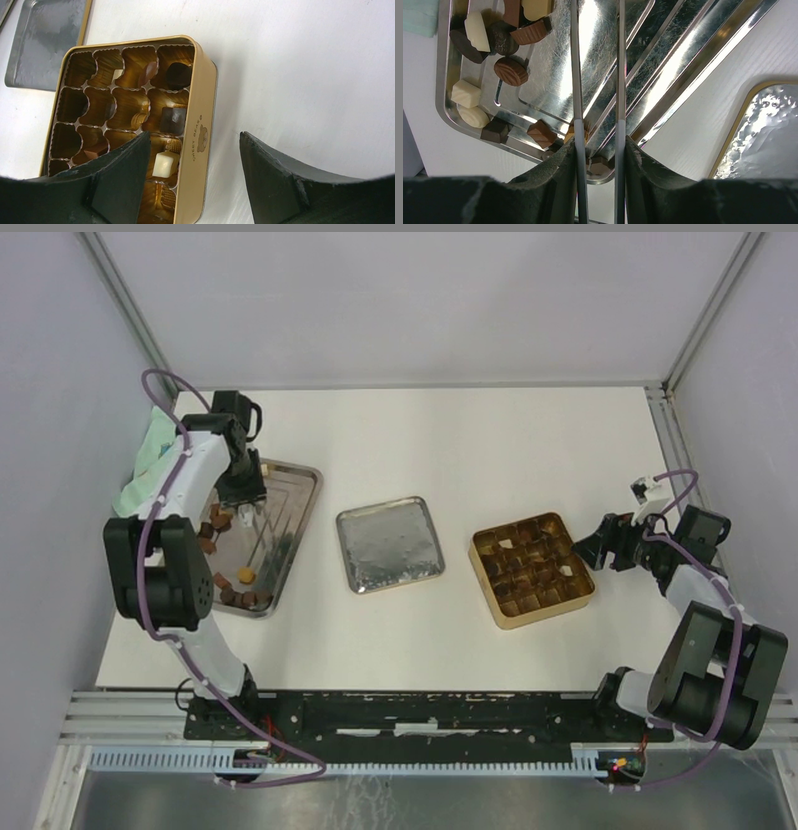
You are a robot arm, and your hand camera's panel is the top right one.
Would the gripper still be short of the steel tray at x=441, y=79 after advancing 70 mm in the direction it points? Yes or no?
yes

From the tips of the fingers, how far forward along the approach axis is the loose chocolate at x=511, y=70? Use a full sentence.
Measured along the approach axis, the fingertips are short of the loose chocolate at x=511, y=70 by 89 mm.

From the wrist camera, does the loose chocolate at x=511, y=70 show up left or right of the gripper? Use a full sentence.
The side of the gripper that the loose chocolate at x=511, y=70 is on is the left.

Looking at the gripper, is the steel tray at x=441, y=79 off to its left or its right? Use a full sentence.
The lateral correction needed for the steel tray at x=441, y=79 is to the left.

